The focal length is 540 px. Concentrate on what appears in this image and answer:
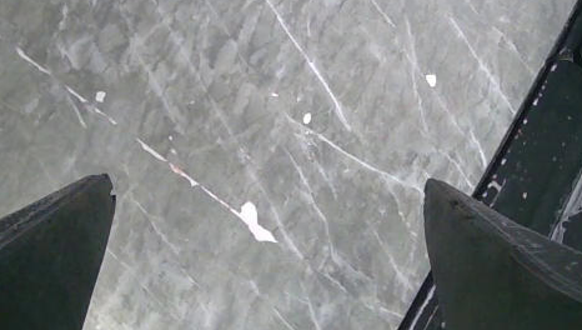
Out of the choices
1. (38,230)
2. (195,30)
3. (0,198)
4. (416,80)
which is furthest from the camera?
(416,80)

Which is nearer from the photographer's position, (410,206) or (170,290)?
(170,290)

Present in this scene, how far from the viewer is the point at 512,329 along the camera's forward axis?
0.093m

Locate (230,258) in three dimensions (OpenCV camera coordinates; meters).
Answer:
(-0.040, 0.060, 0.358)

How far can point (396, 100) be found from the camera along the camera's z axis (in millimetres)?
406

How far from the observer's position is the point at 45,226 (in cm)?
10.9

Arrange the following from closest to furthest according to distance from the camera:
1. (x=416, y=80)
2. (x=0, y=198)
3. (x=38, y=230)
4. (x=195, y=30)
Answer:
1. (x=38, y=230)
2. (x=0, y=198)
3. (x=195, y=30)
4. (x=416, y=80)

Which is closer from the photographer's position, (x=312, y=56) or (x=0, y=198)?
(x=0, y=198)

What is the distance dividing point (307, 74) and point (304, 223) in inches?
4.25

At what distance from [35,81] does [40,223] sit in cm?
27.7

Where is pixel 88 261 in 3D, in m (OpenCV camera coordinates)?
(-0.050, 0.023, 0.133)

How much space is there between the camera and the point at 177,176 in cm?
36.0

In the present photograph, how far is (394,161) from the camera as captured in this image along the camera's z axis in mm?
397

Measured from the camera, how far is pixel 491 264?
0.331 feet

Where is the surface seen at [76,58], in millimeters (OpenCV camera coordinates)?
(-144, -72, 358)

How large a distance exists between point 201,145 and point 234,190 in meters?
0.038

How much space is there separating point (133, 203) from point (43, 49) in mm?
120

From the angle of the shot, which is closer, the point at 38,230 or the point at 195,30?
the point at 38,230

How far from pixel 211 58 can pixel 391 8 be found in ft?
0.493

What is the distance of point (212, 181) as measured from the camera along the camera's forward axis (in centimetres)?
36.4

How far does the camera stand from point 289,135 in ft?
1.254

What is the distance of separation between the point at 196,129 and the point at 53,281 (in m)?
0.259

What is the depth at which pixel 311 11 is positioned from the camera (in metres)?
0.404
